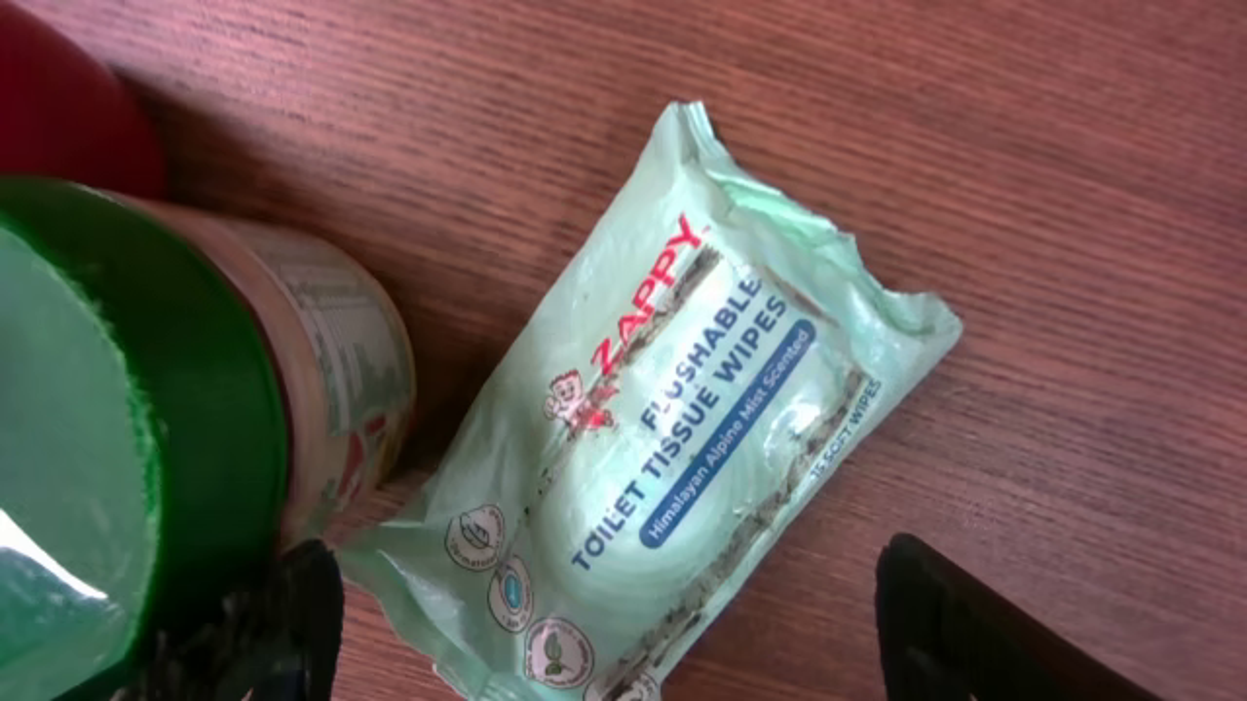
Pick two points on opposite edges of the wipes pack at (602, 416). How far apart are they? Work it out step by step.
True span ≈ 6.6 cm
Edge pixels: (513, 344), (767, 551)
Span in the image = sqrt((767 - 513)^2 + (551 - 344)^2) = 328 px
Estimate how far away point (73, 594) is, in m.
0.06
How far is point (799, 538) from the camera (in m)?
0.15
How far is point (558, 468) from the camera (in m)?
0.12
